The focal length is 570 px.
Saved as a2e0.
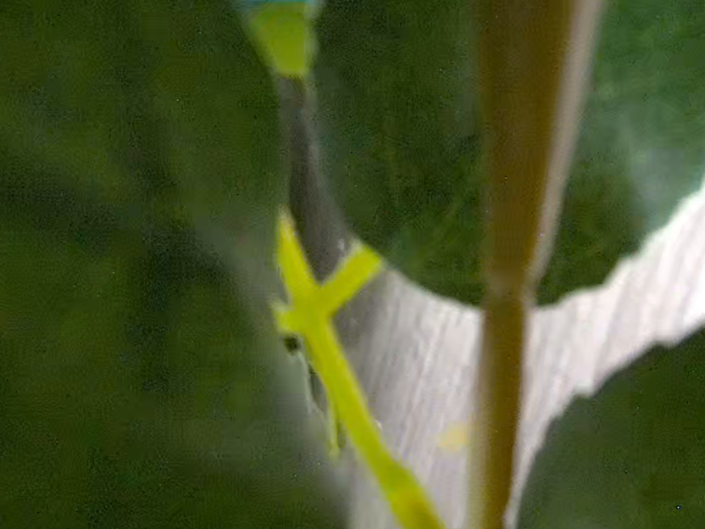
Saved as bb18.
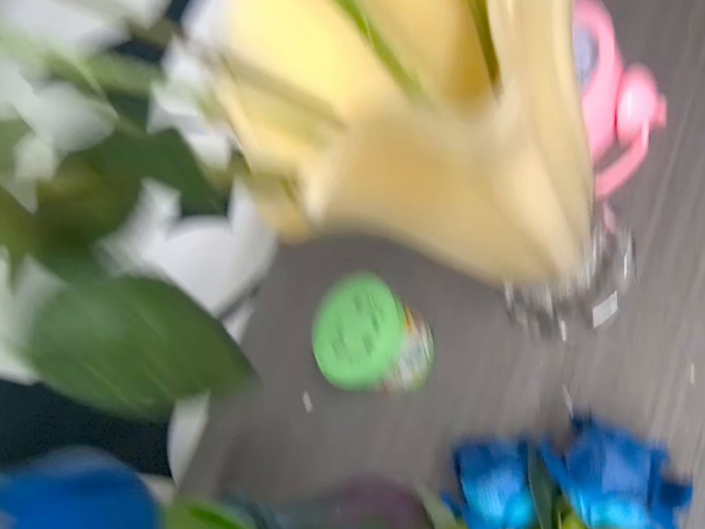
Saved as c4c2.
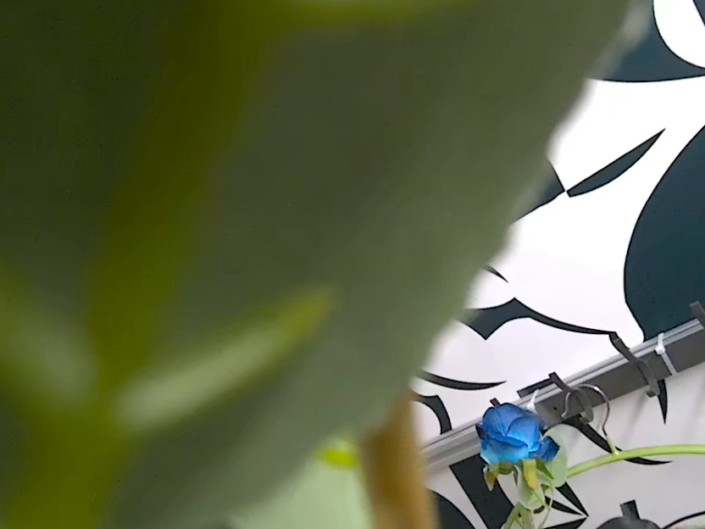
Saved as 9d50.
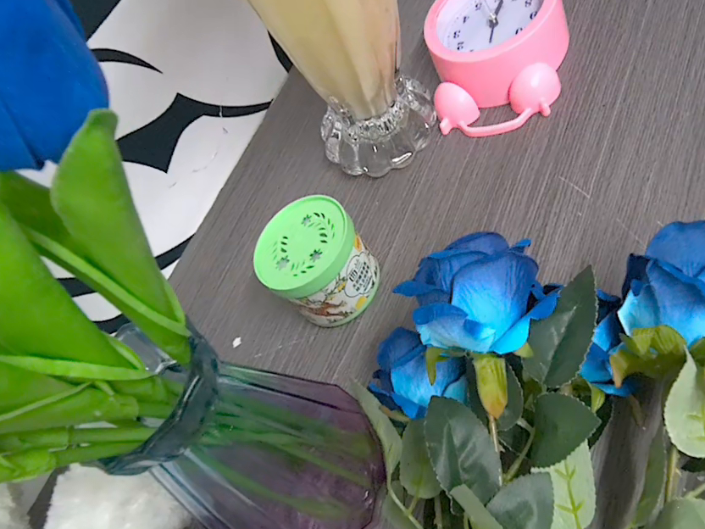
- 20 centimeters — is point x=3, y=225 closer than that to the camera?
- Yes.
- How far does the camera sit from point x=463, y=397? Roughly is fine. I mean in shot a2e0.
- 12 centimeters.
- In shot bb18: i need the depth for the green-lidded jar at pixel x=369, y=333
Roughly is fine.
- 37 centimeters.
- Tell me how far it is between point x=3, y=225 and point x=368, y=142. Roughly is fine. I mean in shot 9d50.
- 34 centimeters.
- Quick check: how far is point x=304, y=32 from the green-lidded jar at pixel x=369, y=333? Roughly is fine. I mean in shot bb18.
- 18 centimeters.
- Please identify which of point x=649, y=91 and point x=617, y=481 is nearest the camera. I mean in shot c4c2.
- Point x=649, y=91.
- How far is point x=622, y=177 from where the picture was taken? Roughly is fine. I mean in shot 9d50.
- 35 centimeters.
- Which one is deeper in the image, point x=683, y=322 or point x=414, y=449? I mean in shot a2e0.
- Point x=414, y=449.
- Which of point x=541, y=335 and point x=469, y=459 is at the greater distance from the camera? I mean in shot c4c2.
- Point x=469, y=459.
